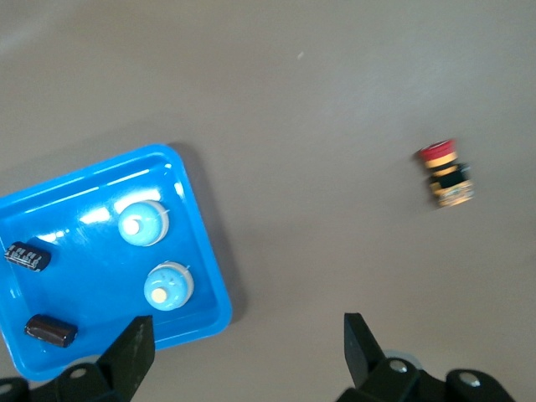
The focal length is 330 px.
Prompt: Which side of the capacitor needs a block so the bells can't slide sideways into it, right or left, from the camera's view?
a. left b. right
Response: b. right

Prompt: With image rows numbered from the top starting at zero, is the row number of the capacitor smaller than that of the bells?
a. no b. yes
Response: a. no

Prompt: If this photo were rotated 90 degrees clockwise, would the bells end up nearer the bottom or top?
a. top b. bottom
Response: a. top

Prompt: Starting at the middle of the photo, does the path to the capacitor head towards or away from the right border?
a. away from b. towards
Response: a. away from

